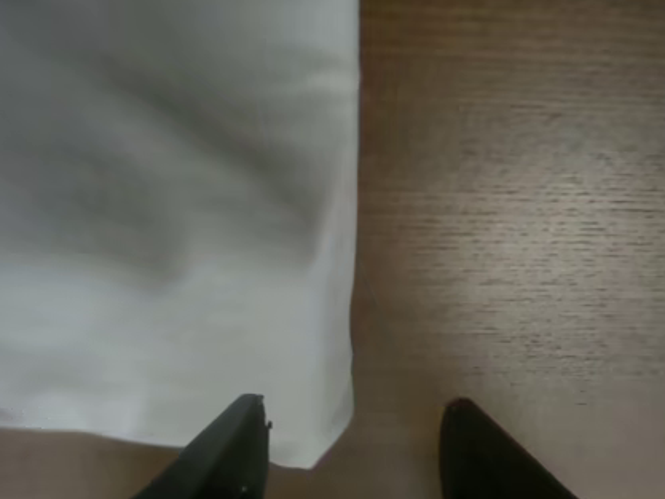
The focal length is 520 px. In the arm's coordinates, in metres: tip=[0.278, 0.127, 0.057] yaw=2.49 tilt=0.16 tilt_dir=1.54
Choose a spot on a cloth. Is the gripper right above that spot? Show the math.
Cloth: at (104, 91)
Going straight down, the gripper lands at: (332, 234)
Offset right in the image ≈ -0.054 m
Offset up in the image ≈ 0.043 m
Image right, in the arm's axes = (cos(yaw), sin(yaw)) = (cos(2.49), sin(2.49)) = (-0.795, 0.606)
Image up, in the arm's axes = (-sin(yaw), cos(yaw)) = (-0.606, -0.795)
Move = offset right · image right + offset up · image up = -0.054 · (-0.795, 0.606) + 0.043 · (-0.606, -0.795) = (0.017, -0.067) m
New position = tip + move = (0.278, 0.127) + (0.017, -0.067) = (0.295, 0.060) m
Length of the move = √(0.017² + (-0.067)²) = 0.069 m
Lined up (within 0.02 m)? 0.069 ≥ 0.02, so no
